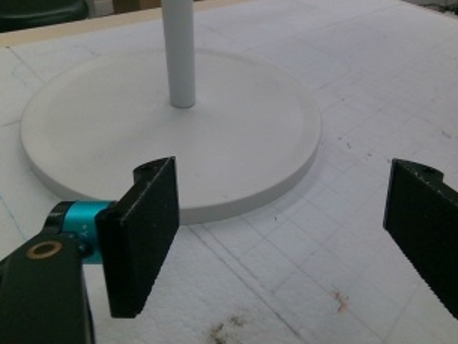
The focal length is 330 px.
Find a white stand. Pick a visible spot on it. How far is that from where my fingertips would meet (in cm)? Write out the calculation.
Where the fingertips would meet: at (278, 185), depth ≈ 11.4 cm
White stand: at (104, 125), depth ≈ 21.5 cm
Forward = object depth − fingertip depth = 21.5 − 11.4 = 10.1 cm
Right of the fingertips ≈ -10.6 cm
Down from the fingertips ≈ -3.3 cm
Distance = √(forward² + right² + down²) = √(10.1² + (-10.6)² + (-3.3)²) = 15.0 cm
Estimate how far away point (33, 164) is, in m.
0.18
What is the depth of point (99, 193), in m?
0.17
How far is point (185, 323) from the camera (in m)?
0.14
